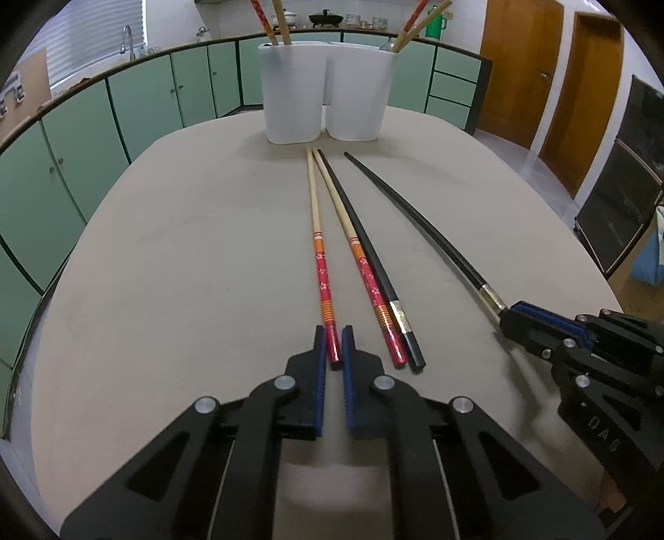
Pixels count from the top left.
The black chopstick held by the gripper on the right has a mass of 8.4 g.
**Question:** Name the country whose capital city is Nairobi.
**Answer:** Kenya

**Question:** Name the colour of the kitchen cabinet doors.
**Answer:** Light green

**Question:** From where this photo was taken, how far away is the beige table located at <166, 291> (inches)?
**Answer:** Roughly 5 in.

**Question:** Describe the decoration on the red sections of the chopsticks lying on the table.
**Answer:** The red sections have a small pale floral pattern with gold-coloured bands.

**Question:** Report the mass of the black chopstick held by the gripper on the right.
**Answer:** The black chopstick held by the gripper on the right has a mass of 8.4 g.

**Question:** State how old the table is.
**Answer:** Can't tell from the photo

